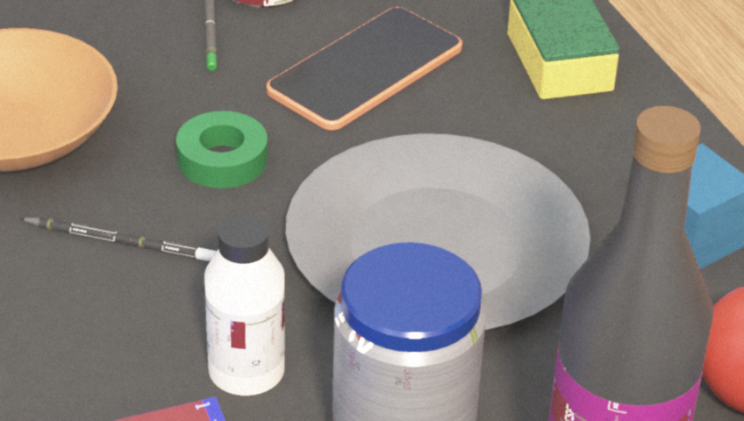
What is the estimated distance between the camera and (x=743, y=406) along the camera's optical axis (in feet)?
3.656

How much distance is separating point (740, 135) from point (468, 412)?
69.28 inches

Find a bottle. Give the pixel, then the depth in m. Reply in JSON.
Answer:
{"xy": [640, 295], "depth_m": 0.908}

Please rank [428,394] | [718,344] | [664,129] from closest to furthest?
1. [664,129]
2. [428,394]
3. [718,344]

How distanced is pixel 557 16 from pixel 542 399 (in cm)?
36.7

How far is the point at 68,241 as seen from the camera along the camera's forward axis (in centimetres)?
125.0

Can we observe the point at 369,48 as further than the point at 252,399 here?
Yes

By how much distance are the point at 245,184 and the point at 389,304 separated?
0.312 m

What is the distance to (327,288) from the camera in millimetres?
1197

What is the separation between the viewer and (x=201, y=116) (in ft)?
4.361

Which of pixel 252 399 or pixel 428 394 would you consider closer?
pixel 428 394

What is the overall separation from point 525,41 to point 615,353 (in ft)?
1.722

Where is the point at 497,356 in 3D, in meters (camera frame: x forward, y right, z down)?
(1.177, 0.080, 0.093)

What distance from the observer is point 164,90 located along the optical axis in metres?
1.383

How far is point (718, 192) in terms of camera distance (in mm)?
1224

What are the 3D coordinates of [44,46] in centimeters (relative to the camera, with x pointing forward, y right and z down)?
(136.9, -24.3, -12.2)

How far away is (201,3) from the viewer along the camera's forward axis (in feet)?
4.835

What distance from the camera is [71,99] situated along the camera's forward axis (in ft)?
4.446
